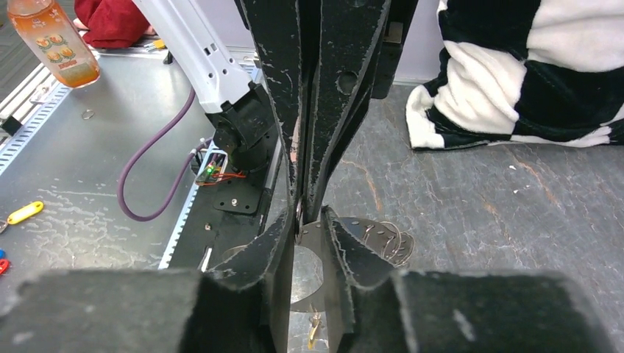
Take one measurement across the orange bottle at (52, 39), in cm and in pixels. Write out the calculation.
True size: about 8.2 cm
Endpoints: (34, 52), (73, 25)
Size in the image = sqrt((73 - 34)^2 + (52 - 25)^2) = 47 px
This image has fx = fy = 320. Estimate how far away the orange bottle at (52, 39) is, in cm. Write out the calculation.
Depth = focal length * true size / size in the image = 320 * 8.2 / 47 = 55.8 cm
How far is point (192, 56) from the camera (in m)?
0.363
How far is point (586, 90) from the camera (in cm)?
43.7
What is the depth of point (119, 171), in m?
0.533
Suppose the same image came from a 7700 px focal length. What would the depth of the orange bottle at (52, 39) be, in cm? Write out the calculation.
Depth = focal length * true size / size in the image = 7700 * 8.2 / 47 = 1343.4 cm
